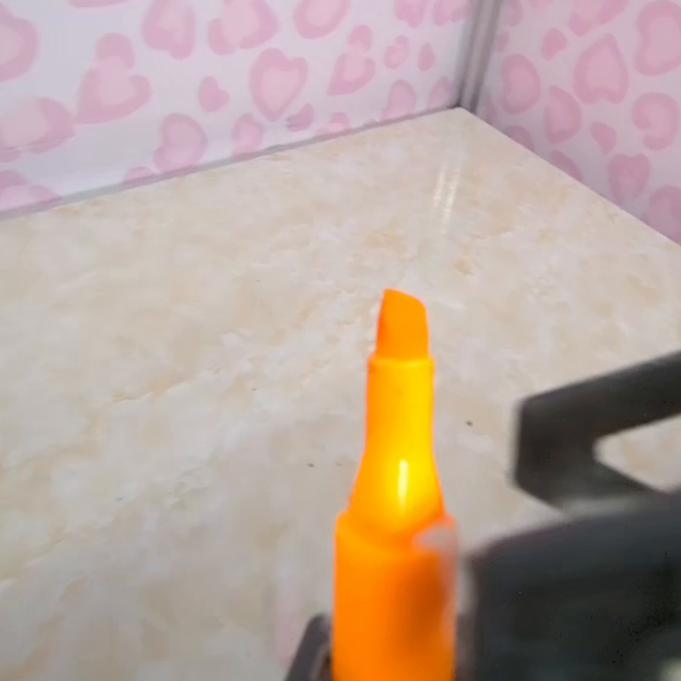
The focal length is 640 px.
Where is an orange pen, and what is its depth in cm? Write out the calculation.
Pixel: (395, 529)
Endpoints: (336, 573), (453, 574)
Apparent size = sqrt((453 - 336)^2 + (574 - 573)^2) = 117 px
Actual size: about 1.3 cm
Depth = focal length * actual size / apparent size = 640 * 1.3 / 117 = 7.1 cm
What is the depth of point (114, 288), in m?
0.495
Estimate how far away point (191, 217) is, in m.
0.580
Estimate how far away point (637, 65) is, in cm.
71.1
